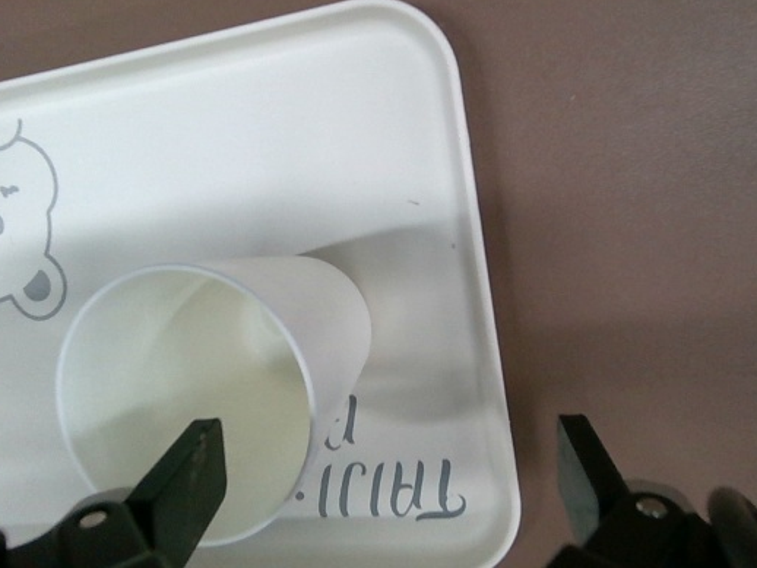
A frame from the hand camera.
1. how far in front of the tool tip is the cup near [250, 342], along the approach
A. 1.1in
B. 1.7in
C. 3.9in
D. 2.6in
D.
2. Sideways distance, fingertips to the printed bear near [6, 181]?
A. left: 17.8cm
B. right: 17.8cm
A.
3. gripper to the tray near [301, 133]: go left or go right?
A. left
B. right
A.
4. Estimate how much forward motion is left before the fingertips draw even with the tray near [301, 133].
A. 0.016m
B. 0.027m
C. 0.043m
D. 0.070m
D.
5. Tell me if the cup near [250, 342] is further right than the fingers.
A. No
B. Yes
A.
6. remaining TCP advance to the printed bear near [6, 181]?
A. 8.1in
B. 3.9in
B.
